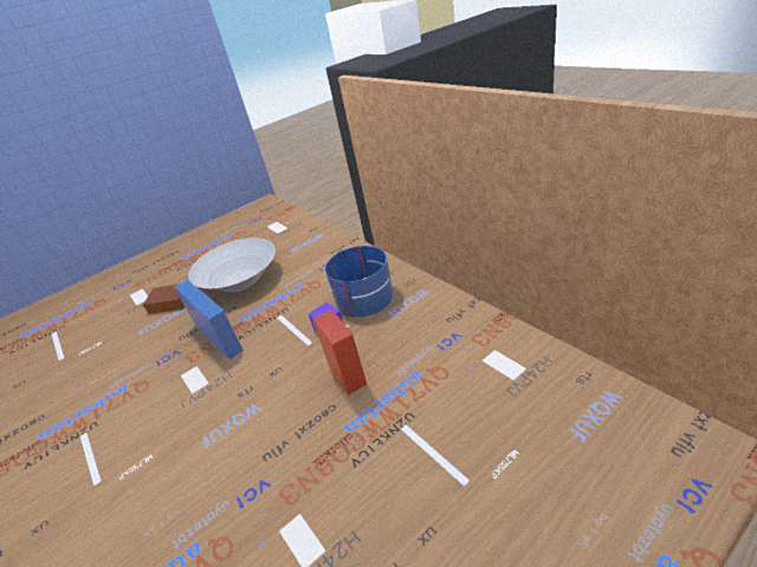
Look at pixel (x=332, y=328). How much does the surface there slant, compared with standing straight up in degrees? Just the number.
90

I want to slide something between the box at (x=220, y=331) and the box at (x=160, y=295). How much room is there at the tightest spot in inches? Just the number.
2.4

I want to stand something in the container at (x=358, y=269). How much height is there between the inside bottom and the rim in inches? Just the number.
2.7

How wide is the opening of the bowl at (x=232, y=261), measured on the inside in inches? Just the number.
6.0

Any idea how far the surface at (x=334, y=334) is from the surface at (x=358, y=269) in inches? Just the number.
9.2

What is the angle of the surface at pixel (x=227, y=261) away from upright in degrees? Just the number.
47

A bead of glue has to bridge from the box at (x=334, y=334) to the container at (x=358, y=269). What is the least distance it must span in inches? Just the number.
3.3

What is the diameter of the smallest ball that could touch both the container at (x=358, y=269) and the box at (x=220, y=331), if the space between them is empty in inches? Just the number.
6.0

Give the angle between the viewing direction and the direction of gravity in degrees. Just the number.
54

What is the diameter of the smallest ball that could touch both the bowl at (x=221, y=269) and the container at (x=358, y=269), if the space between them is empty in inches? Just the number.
5.2

